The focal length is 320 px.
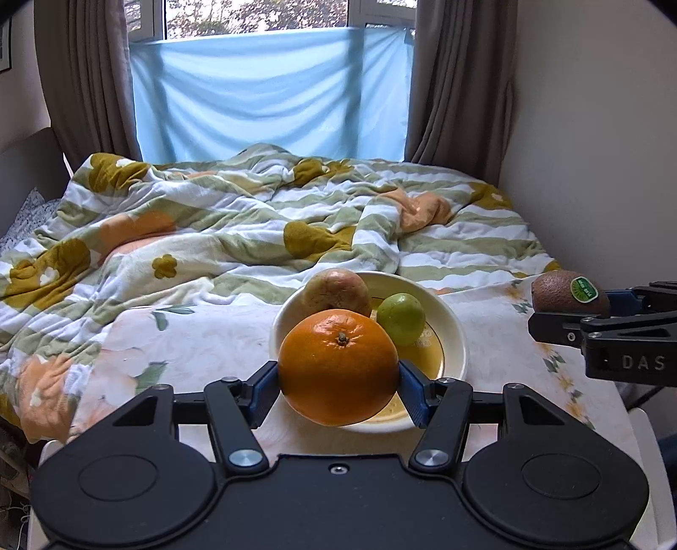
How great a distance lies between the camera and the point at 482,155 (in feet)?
4.067

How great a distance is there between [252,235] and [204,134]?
2.994ft

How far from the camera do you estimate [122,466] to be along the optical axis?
1.93 inches

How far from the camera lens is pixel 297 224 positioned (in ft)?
2.405

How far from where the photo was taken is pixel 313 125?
129.5 centimetres

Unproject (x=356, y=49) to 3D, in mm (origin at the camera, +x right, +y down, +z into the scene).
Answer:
(74, -1064, 1059)

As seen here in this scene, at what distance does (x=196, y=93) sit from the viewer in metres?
1.109

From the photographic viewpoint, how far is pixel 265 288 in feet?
2.132

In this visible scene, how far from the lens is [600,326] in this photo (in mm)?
110

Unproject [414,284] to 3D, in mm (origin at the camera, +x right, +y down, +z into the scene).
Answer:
(86, -13, 358)

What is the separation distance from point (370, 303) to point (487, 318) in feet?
0.558

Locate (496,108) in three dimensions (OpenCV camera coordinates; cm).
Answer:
(66.4, -78.8, 103.8)

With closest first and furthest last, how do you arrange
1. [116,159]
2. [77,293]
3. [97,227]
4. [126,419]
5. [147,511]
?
[147,511], [126,419], [77,293], [97,227], [116,159]

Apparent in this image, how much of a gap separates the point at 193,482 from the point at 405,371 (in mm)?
92

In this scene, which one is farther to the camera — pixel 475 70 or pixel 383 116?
pixel 383 116

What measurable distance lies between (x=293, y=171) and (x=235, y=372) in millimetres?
875

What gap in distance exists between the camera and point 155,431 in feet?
0.213

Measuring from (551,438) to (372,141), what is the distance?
152.9 centimetres

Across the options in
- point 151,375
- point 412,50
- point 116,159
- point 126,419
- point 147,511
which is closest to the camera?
point 147,511

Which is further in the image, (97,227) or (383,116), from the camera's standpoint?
(383,116)

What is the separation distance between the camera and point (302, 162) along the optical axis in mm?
1134

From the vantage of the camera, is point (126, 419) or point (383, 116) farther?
point (383, 116)

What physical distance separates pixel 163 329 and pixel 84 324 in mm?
423
